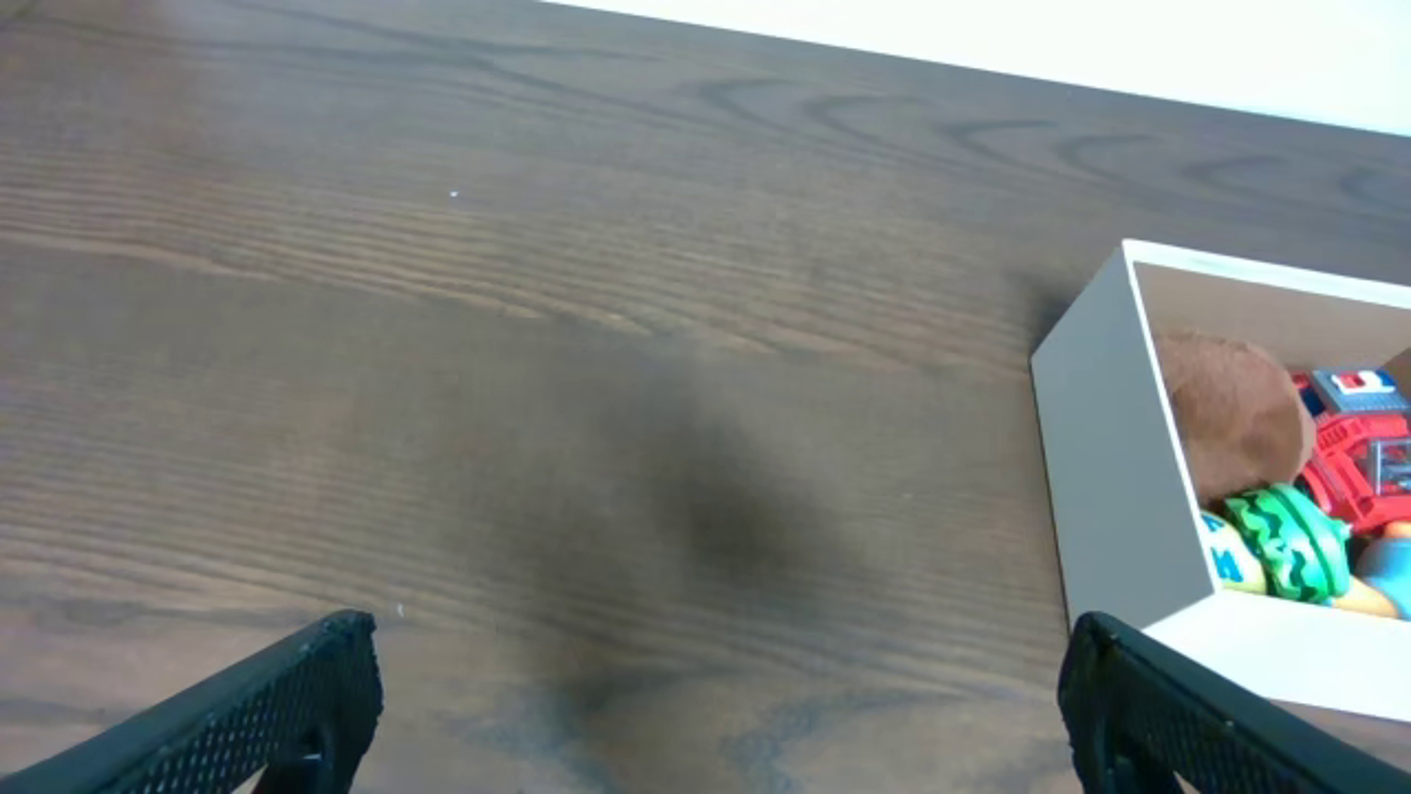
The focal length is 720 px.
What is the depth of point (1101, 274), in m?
0.368
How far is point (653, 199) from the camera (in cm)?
48.1
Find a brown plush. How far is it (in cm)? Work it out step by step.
Pixel: (1246, 428)
Opposite edges: (1219, 337), (1262, 483)
Apparent size = √((1262 − 1219)² + (483 − 337)²) = 152 px
Actual size ≈ 7.0 cm
Depth = focal length × actual size ÷ apparent size = 720 × 7.0 ÷ 152 = 33.2 cm
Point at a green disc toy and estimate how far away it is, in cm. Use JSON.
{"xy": [1295, 539], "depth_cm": 29.8}
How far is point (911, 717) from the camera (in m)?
0.317
